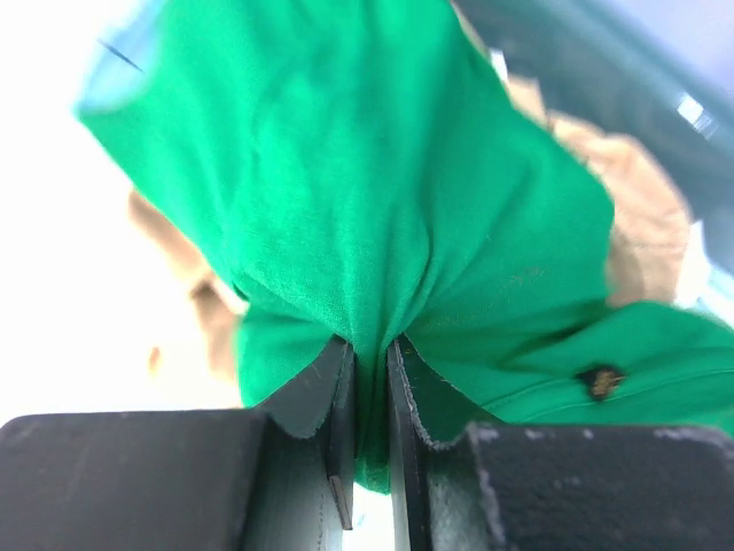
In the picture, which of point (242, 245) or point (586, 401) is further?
point (586, 401)

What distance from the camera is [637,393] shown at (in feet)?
0.605

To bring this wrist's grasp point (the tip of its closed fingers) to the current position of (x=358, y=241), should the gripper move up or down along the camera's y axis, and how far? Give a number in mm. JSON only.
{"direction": "up", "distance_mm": 30}

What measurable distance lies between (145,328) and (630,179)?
24.9 cm

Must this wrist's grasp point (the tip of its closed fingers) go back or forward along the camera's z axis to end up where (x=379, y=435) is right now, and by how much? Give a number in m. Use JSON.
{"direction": "back", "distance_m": 0.032}

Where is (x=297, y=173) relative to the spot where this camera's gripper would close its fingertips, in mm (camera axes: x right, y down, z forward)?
(-25, -54, 1)

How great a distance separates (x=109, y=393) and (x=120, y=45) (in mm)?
246

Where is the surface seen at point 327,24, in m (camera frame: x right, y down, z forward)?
(-0.019, -0.102, 0.176)

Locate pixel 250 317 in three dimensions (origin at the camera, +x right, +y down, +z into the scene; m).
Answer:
(-0.044, 0.012, 0.158)

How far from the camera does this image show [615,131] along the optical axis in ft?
0.694

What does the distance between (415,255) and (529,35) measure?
0.503 feet

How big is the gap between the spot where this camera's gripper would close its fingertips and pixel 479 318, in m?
0.041

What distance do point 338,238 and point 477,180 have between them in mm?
59

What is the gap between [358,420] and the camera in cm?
11.7

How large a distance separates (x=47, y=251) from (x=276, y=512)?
419 mm

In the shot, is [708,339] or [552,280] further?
[708,339]

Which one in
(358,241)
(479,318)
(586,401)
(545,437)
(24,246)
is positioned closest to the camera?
(545,437)

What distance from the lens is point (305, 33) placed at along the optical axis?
17.3 cm

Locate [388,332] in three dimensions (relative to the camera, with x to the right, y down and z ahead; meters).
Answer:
(0.003, 0.014, 0.128)

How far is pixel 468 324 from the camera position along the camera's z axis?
160 millimetres

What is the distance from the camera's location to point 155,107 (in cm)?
18.0

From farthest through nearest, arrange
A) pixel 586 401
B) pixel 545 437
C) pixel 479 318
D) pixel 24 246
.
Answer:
pixel 24 246 > pixel 586 401 > pixel 479 318 > pixel 545 437

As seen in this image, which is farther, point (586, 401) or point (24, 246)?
point (24, 246)

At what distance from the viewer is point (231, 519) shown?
3.3 centimetres

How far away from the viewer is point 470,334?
0.537 ft

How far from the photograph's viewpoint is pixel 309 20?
17.7 centimetres

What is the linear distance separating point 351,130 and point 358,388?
8.7 cm
